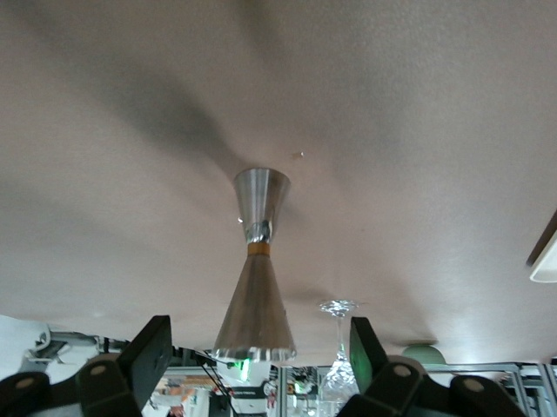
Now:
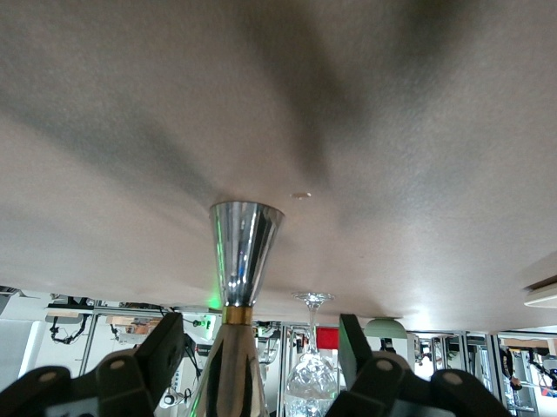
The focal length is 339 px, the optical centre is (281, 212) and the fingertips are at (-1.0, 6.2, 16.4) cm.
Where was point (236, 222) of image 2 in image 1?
[253, 191]
